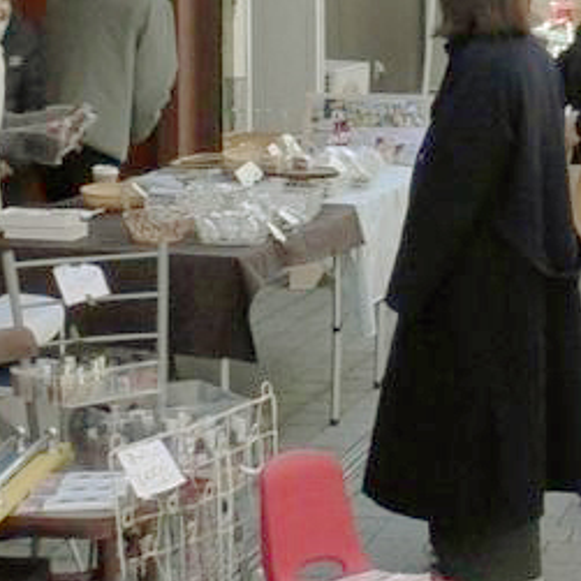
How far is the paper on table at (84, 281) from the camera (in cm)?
638.7
